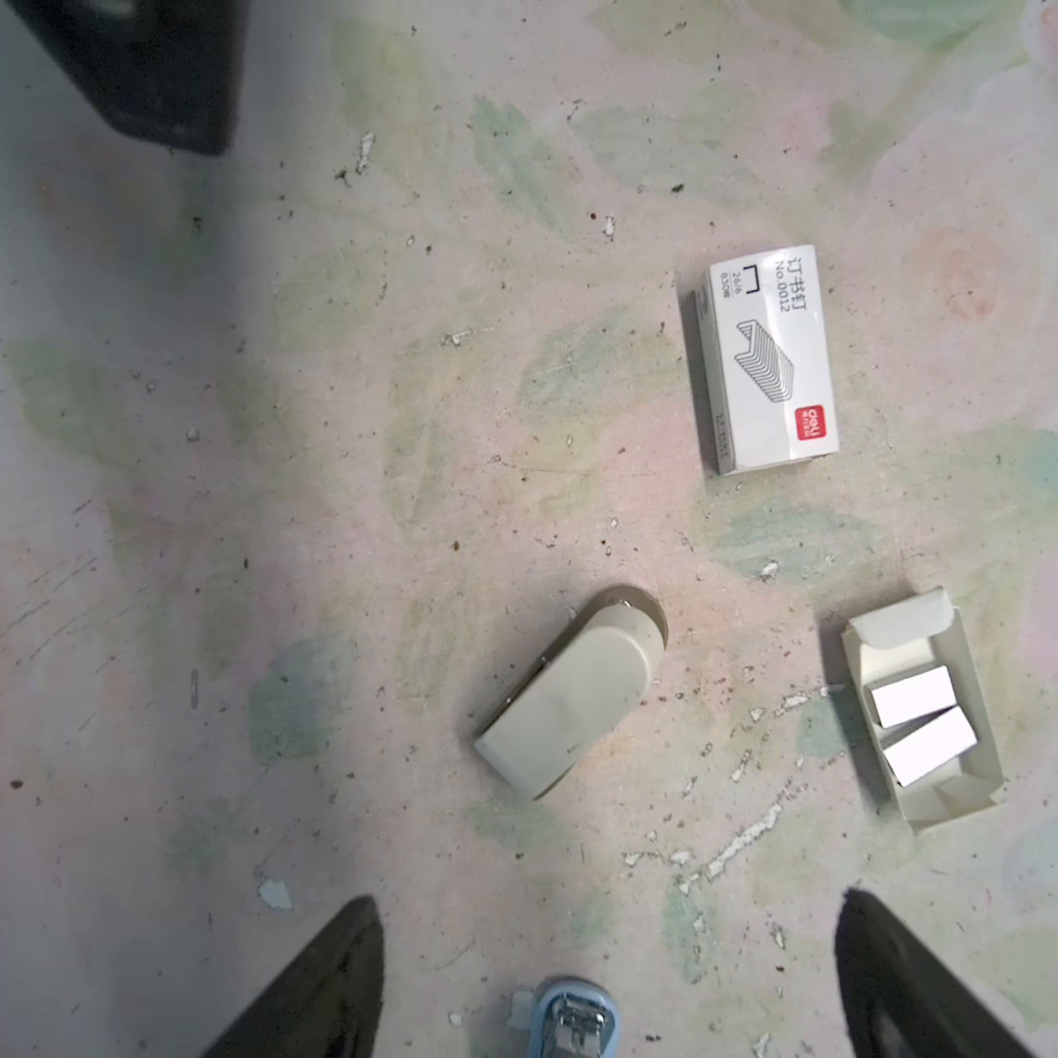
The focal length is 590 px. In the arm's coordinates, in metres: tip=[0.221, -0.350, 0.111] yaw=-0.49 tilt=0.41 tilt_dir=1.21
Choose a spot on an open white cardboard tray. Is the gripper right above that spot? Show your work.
Open white cardboard tray: pixel (895, 632)
Spot straight below the gripper: (618, 723)
Gap right in the image ~ 0.081 m
Gap up in the image ~ 0.031 m
Image right, in the arm's axes = (cos(yaw), sin(yaw)) = (cos(-0.49), sin(-0.49)) = (0.882, -0.471)
Image up, in the arm's axes = (-sin(yaw), cos(yaw)) = (0.471, 0.882)
Move = gap right * image right + gap up * image up = 0.081 * (0.882, -0.471) + 0.031 * (0.471, 0.882) = (0.086, -0.011) m
Goal = tip + move = (0.221, -0.350) + (0.086, -0.011) = (0.307, -0.361) m
Length of the move = sqrt(0.086**2 + (-0.011)**2) = 0.087 m
Lined up (within 0.02 m)? 0.087 >= 0.02, so no
